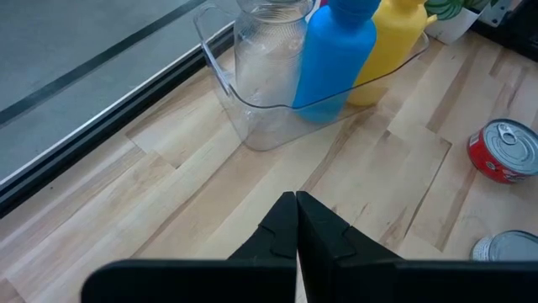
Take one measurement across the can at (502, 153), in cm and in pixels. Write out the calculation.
True size ≈ 9.0 cm
Endpoints: (502, 119), (502, 183)
Size in pixels = 183 - 119 = 64 px
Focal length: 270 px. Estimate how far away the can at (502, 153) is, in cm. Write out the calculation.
Distance = focal length * true size / size in pixels = 270 * 9.0 / 64 = 38.0 cm
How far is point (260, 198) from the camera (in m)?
0.324
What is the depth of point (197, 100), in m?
0.381
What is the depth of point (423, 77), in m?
0.446
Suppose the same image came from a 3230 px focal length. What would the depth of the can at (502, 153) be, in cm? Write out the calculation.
Distance = focal length * true size / size in pixels = 3230 * 9.0 / 64 = 454.2 cm
